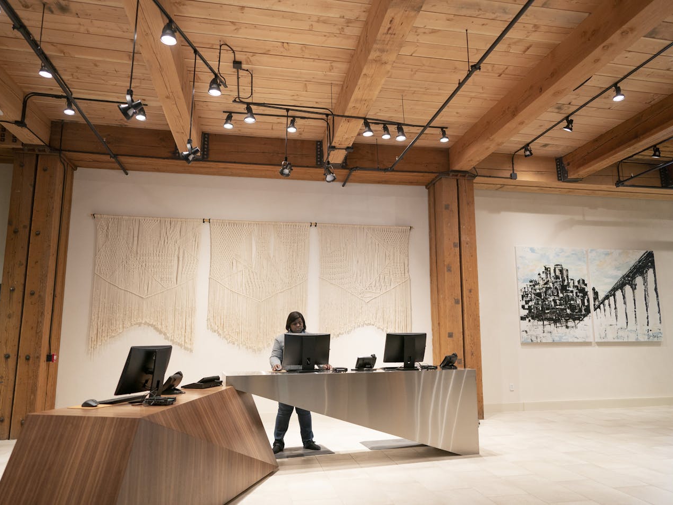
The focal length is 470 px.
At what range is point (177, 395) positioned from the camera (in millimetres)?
3679

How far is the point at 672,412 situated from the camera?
731 centimetres

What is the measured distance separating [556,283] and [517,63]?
4347 millimetres

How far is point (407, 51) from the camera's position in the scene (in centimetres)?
485

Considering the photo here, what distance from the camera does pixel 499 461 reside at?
465cm

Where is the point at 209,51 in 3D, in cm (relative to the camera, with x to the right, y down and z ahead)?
(-129, -205, 485)

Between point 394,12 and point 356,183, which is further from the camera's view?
point 356,183

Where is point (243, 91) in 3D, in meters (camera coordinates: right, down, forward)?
(-1.10, -1.92, 5.66)

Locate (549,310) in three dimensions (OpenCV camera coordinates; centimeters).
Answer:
(366, 99, 793)

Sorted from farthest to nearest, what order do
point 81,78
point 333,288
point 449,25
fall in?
point 333,288, point 81,78, point 449,25

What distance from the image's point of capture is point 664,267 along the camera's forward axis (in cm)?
851

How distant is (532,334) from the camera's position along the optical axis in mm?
7802

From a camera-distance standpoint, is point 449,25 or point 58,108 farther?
point 58,108

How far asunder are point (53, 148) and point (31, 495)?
522 centimetres

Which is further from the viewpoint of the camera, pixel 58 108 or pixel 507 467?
pixel 58 108

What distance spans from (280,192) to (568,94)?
4247mm

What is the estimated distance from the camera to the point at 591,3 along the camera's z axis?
13.5 ft

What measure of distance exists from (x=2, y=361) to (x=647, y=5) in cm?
778

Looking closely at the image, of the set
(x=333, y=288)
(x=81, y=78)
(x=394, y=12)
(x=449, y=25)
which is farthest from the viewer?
(x=333, y=288)

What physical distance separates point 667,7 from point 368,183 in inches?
184

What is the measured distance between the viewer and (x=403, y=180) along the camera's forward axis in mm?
7608

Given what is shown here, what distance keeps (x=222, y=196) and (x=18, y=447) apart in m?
5.04

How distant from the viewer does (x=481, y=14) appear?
4269mm
